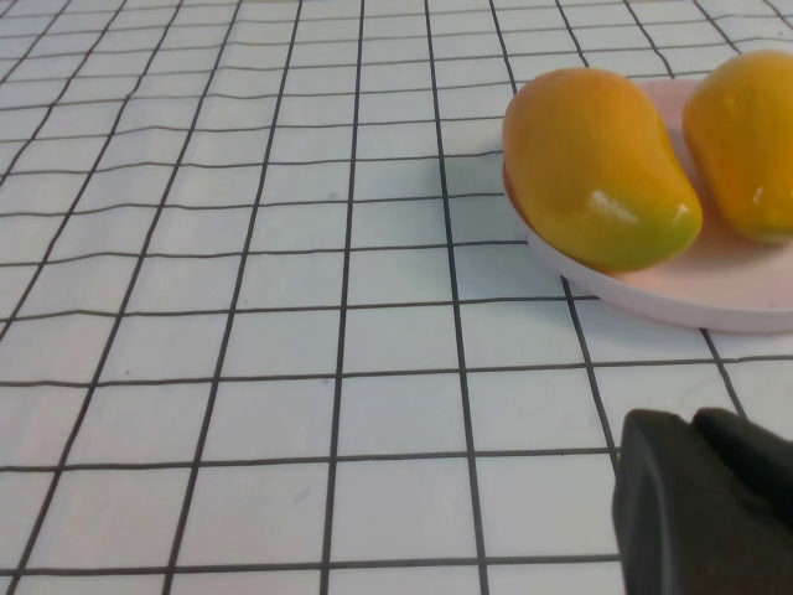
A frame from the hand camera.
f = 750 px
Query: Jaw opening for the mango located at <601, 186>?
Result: roughly 2.6 inches
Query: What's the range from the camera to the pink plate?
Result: roughly 12.5 inches
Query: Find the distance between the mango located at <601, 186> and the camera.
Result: roughly 11.3 inches
